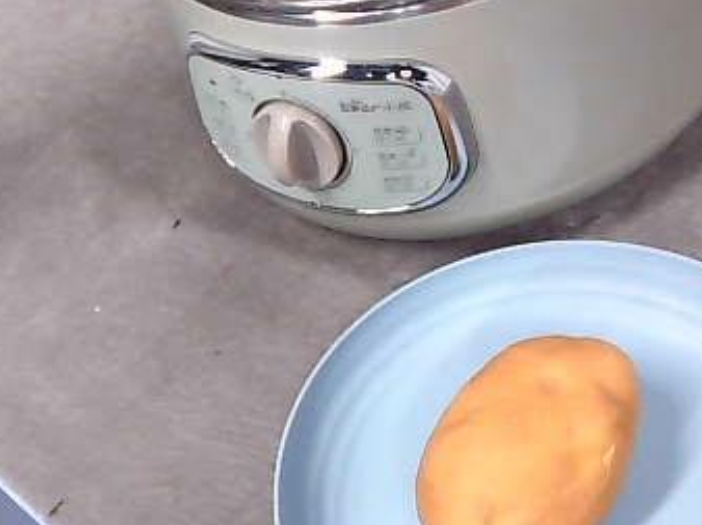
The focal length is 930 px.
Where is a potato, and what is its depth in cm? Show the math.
Location: (524, 461)
Opposite edges: (445, 413), (611, 503)
Size in pixels = √((611 - 445)² + (503 - 413)²) = 189 px
Actual size ≈ 6.0 cm
Distance from the camera = focal length × actual size / size in pixels = 930 × 6.0 / 189 = 29.5 cm
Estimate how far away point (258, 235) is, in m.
0.456
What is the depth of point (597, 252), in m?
0.365
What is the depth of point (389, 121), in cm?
33.4
